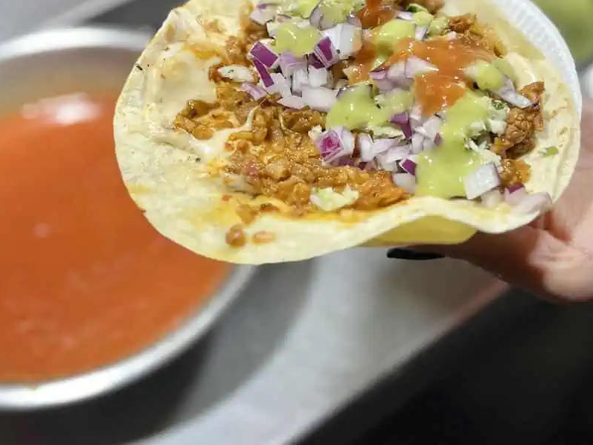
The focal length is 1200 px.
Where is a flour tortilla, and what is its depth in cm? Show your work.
Pixel: (196, 164)
Endpoints: (114, 129), (575, 158)
Apparent size = sqrt((575 - 114)^2 + (158 - 129)^2) = 462 px
True size ≈ 15.0 cm
Depth = focal length * true size / apparent size = 1200 * 15.0 / 462 = 39.0 cm
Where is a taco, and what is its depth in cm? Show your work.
Pixel: (339, 118)
Endpoints: (114, 122), (575, 114)
Apparent size = sqrt((575 - 114)^2 + (122 - 114)^2) = 461 px
True size ≈ 15.0 cm
Depth = focal length * true size / apparent size = 1200 * 15.0 / 461 = 39.0 cm
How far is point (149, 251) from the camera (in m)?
0.467
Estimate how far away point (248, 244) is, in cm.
37.1
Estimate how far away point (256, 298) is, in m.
0.498
